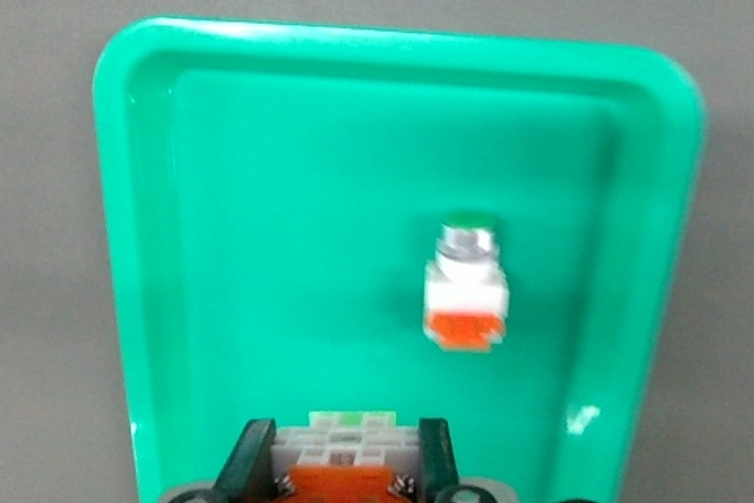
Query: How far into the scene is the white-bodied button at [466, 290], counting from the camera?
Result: 28.9 cm
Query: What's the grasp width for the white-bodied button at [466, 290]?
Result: 3.8 cm
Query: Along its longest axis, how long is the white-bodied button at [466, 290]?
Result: 6.5 cm
